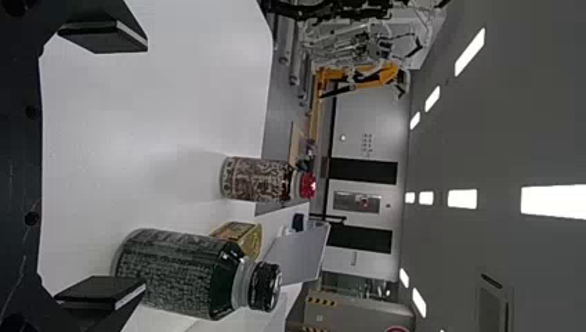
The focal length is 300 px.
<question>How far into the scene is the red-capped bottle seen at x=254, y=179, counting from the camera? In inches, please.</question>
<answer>16.5 inches</answer>
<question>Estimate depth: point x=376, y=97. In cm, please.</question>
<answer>997.4 centimetres</answer>
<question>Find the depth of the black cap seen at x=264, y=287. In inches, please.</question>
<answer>9.3 inches</answer>
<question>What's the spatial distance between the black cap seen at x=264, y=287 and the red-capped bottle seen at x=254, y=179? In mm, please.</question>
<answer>200 millimetres</answer>
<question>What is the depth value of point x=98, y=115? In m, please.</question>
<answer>0.223 metres</answer>
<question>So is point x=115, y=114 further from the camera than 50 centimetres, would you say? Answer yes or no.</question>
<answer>no</answer>
